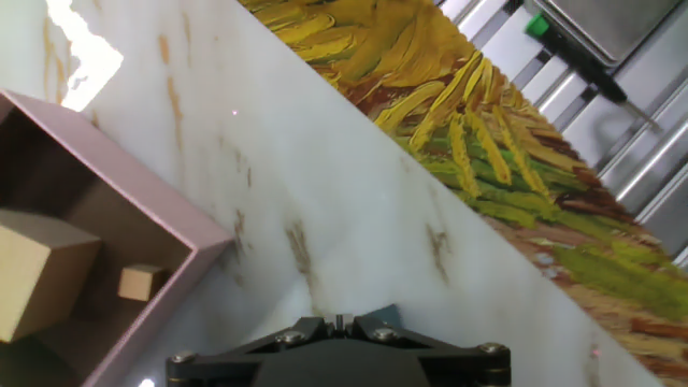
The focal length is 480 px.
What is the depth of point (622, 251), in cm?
32.9
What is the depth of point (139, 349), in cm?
31.8
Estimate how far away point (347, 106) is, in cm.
33.5
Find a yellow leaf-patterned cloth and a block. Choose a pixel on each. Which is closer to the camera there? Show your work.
Yellow leaf-patterned cloth: at (452, 119), depth: about 33.2 cm
Block: at (38, 269), depth: about 28.0 cm
Comparison: 28.0 < 33.2
Answer: block
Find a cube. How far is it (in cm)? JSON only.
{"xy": [139, 282], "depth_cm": 31.6}
